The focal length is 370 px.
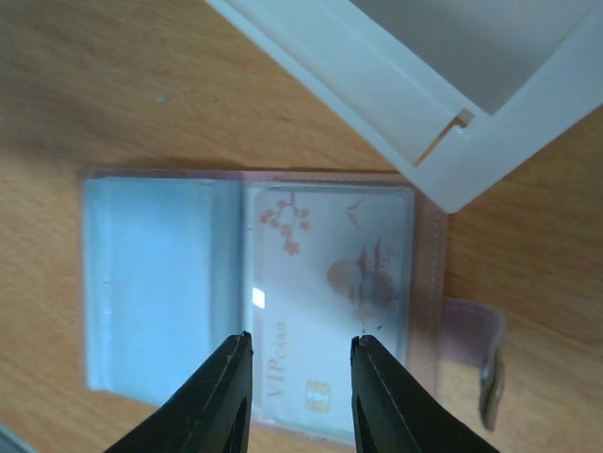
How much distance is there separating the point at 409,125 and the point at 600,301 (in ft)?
0.274

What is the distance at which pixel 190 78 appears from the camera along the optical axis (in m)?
0.149

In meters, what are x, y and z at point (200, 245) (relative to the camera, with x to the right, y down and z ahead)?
(-0.038, 0.009, 0.144)

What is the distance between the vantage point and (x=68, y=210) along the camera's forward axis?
6.97 inches

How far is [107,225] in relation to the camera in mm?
155

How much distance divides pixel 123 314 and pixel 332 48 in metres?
0.134

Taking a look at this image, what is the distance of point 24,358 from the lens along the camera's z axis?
197mm

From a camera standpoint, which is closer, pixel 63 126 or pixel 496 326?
pixel 496 326

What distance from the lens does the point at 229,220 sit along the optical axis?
14.2 cm

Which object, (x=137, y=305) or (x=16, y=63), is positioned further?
(x=16, y=63)

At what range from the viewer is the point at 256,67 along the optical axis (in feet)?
0.458

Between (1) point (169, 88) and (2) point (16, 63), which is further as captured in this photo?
(2) point (16, 63)

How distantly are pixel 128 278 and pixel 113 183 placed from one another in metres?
0.040

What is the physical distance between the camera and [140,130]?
159 mm

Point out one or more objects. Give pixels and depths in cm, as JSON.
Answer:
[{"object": "white VIP card", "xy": [330, 274], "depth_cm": 13.1}]

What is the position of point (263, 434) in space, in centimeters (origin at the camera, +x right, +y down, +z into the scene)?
(-1.5, 8.8, 15.3)

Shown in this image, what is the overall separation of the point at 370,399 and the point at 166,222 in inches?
4.02

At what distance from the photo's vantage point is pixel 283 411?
14.2 cm
